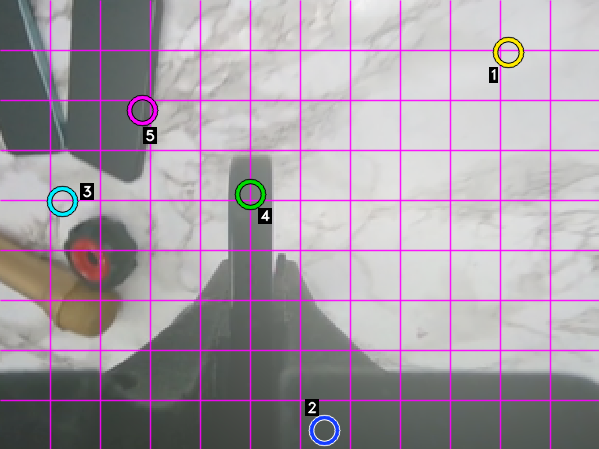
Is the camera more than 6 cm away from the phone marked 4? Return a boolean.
True
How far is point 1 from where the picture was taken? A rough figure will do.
30 cm
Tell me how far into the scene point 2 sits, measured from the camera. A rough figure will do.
3 cm
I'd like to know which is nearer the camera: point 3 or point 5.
Point 5
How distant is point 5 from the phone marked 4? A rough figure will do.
31 cm
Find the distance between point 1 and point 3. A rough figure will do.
36 cm
